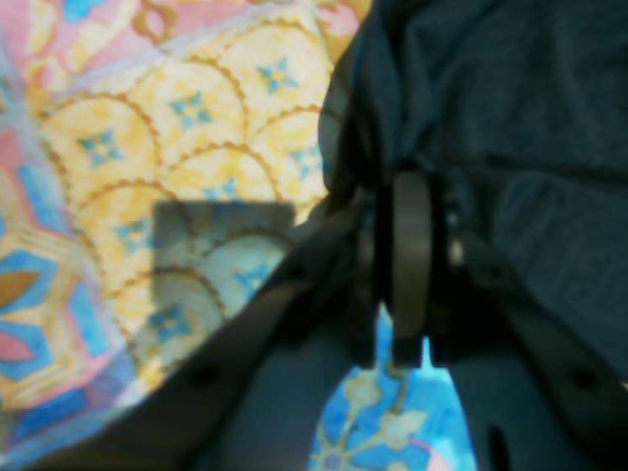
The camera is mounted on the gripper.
Q1. Who is nearer to the camera, the surface at (94, 222) or the surface at (621, 189)?
A1. the surface at (621, 189)

Q2. Could you estimate how much farther the surface at (615, 102) is from the camera than the surface at (446, 330), in cm?
A2. 3.5 cm

Q3. Camera-to-surface at (599, 396) range, in cm?
A3. 5.5 cm

Q4. From where this photo was taken, how far away is the surface at (609, 219), in cm?
A4. 12.7 cm

Q5. depth from camera for the surface at (84, 280)
(Unit: cm)
A5. 15.2 cm

Q6. Can you measure the surface at (615, 102) to the surface at (446, 330), in cm?
A6. 9.8 cm

